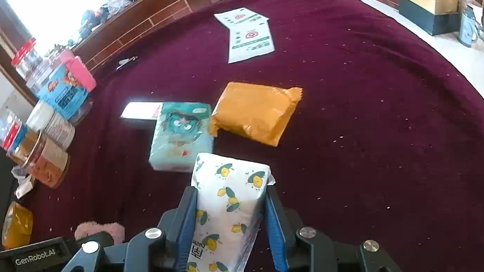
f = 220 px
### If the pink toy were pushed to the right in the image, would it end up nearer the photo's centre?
yes

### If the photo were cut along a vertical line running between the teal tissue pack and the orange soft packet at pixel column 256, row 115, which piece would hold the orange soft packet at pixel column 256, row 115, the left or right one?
right

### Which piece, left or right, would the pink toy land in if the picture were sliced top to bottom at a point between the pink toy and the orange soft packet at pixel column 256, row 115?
left

